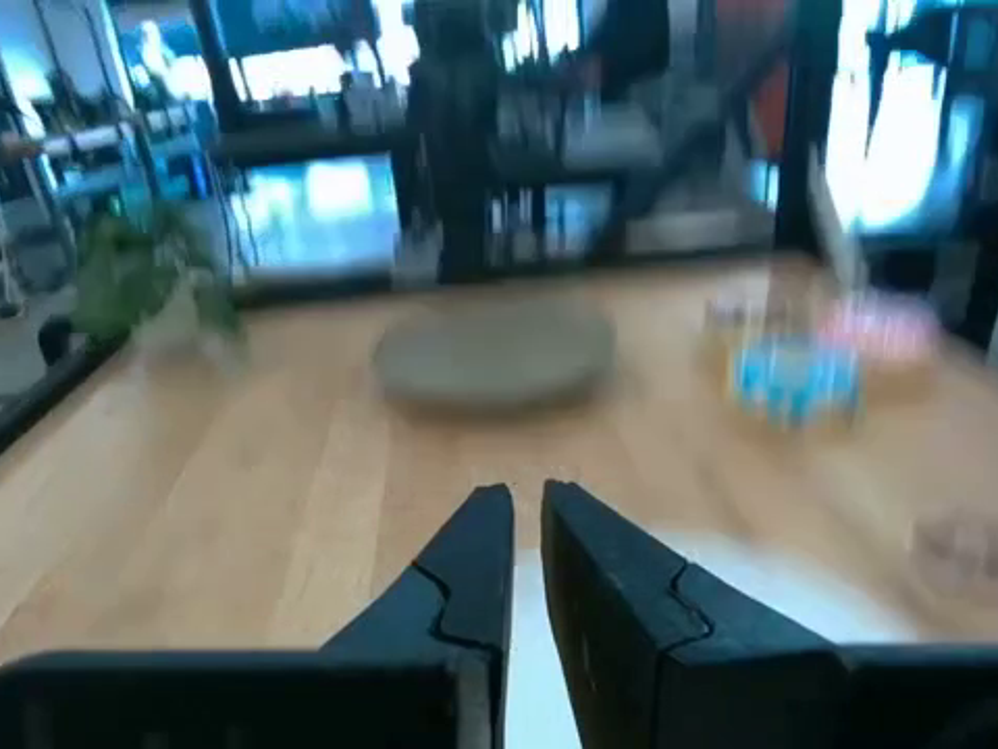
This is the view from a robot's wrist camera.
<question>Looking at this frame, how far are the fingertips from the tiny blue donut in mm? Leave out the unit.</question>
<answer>365</answer>
